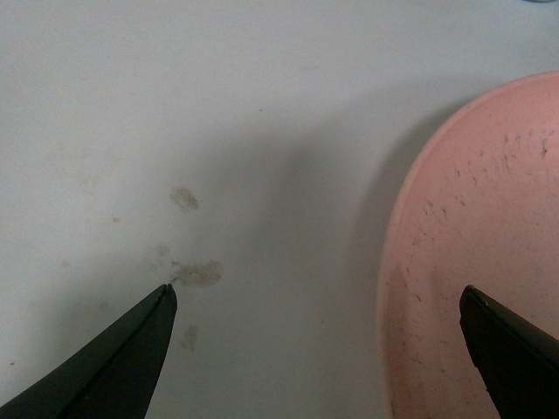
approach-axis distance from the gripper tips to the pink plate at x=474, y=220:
4.4 cm
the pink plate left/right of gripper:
right
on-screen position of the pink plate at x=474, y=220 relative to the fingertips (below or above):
above
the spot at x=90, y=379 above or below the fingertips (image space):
below
